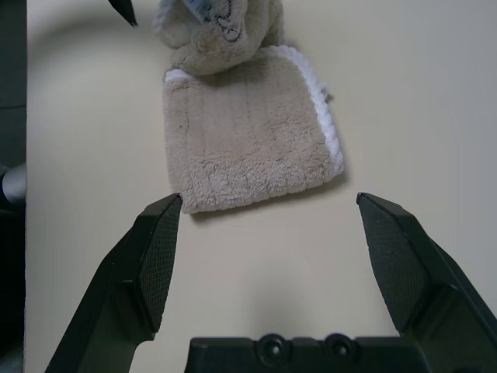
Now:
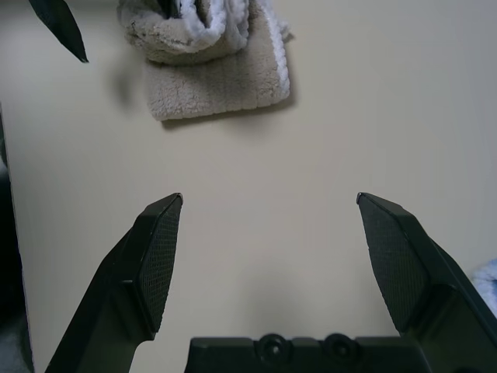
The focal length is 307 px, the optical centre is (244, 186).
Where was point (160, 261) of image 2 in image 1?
on the gripper
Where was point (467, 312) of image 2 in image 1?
on the gripper
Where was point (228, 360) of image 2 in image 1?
on the gripper
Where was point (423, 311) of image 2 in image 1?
on the gripper
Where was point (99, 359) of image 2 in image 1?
on the gripper
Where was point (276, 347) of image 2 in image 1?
on the gripper
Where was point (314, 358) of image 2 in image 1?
on the gripper
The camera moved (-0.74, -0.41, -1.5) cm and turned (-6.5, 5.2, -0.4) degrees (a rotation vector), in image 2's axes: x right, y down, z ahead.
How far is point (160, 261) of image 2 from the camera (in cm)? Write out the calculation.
Same point in image 1: it moves with the camera, so can't triangulate
Depth ≈ 9.8 cm
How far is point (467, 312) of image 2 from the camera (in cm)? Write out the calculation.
Same point in image 1: it moves with the camera, so can't triangulate
Depth ≈ 6.8 cm
